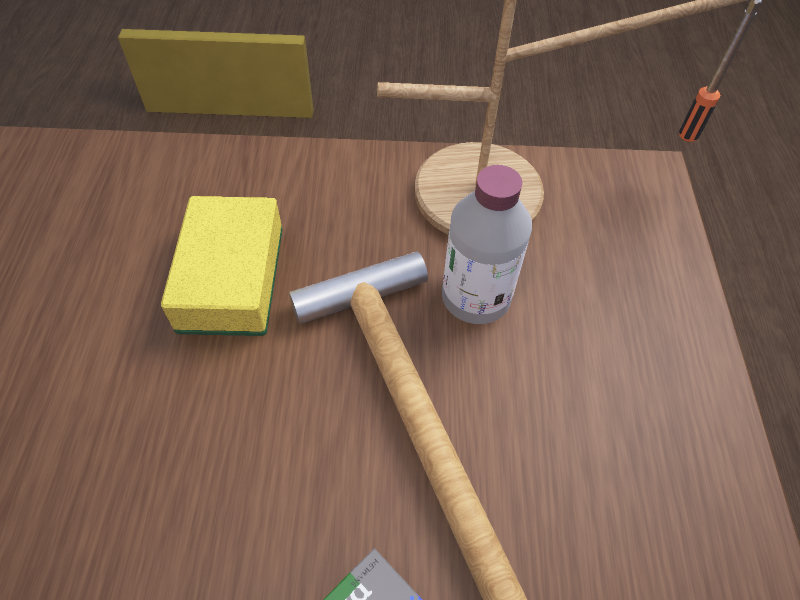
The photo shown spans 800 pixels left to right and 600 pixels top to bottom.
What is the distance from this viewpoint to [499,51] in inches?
18.45

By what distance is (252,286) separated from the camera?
486 mm

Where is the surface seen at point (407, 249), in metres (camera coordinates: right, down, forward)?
(0.007, -0.044, 0.561)

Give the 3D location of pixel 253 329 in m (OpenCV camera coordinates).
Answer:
(-0.114, 0.023, 0.500)

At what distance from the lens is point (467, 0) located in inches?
93.60

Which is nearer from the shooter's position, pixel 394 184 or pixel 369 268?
pixel 369 268

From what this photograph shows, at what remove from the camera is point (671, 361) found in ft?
1.65

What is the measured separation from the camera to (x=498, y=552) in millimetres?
398

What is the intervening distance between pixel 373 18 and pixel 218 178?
1.92m

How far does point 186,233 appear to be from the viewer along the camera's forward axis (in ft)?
1.69

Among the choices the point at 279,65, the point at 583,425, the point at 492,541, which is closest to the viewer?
the point at 492,541

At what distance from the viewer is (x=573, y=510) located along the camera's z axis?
0.44 metres

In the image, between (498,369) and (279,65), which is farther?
(279,65)

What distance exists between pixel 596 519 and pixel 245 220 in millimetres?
346

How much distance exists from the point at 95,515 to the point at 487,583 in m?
0.26

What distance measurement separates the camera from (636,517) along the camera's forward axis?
17.10 inches

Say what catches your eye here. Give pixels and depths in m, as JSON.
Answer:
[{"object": "sponge", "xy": [224, 267], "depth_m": 0.495}, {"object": "bottle", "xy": [486, 247], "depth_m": 0.441}]

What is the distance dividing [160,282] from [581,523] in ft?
1.24
